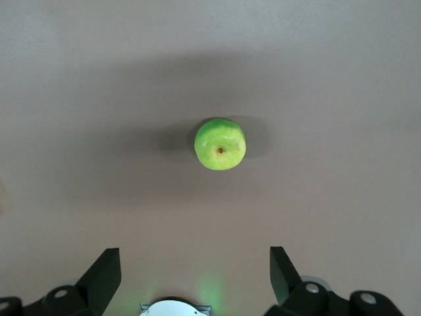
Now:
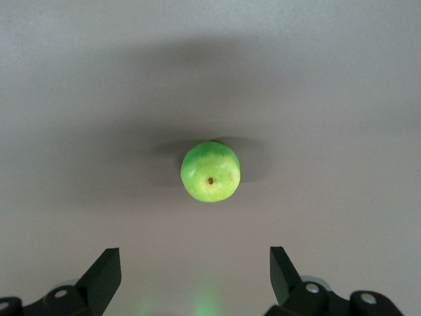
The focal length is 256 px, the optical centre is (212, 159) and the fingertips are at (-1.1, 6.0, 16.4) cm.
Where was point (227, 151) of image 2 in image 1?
[235, 125]
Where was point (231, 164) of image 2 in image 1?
[238, 136]
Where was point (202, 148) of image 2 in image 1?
[214, 122]
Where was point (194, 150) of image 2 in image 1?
[206, 124]
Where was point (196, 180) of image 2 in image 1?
[208, 148]
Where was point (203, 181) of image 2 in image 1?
[214, 150]
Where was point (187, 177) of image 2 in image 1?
[200, 146]
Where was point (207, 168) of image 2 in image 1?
[218, 138]
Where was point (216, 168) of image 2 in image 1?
[225, 139]
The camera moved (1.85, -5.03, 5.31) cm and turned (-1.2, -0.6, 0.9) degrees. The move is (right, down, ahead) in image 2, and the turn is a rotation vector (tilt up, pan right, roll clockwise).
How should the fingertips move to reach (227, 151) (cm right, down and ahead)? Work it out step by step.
In image 1: (235, 125)
Lens distortion: small
Corrected for the turn = (235, 125) rotated by (1.2, 0.6, -0.9) degrees = (237, 119)
Disparity in y = 119 - 151 = -32 px
Pixels from centre = 119 - 159 = -40 px
Depth = (focal length × move down - pixels from centre × move ahead) / disparity = (256 × (-5.03) - (-40) × 5.31) / (-32) = (-1287.68 - (-212.4)) / (-32) = -1075.28 / (-32) = 33.6 cm
Right of the camera = (x - centre x) × depth / focal length = (227 - 212) × 33.6 / 256 = 2.0 cm
Down from the camera = (y - centre y) × depth / focal length = (151 - 159) × 33.6 / 256 = -1.1 cm
Offset = (right, down, depth) - fingertips = (2.0, -1.1, 33.6) - (-1.1, 6.0, 16.4) = (3.1, -7.1, 17.2) cm
Between the fingers? no
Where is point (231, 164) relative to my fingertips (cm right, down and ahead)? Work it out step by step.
In image 1: (238, 136)
Lens distortion: small
Corrected for the turn = (238, 136) rotated by (1.2, 0.6, -0.9) degrees = (240, 130)
Disparity in y = 130 - 164 = -34 px
Pixels from centre = 130 - 159 = -29 px
Depth = (focal length × move down - pixels from centre × move ahead) / disparity = (256 × (-5.03) - (-29) × 5.31) / (-34) = (-1287.68 - (-153.99)) / (-34) = -1133.69 / (-34) = 33.3 cm
Right of the camera = (x - centre x) × depth / focal length = (231 - 212) × 33.3 / 256 = 2.5 cm
Down from the camera = (y - centre y) × depth / focal length = (164 - 159) × 33.3 / 256 = 0.7 cm
Offset = (right, down, depth) - fingertips = (2.5, 0.7, 33.3) - (-1.1, 6.0, 16.4) = (3.6, -5.3, 16.9) cm
Between the fingers? no
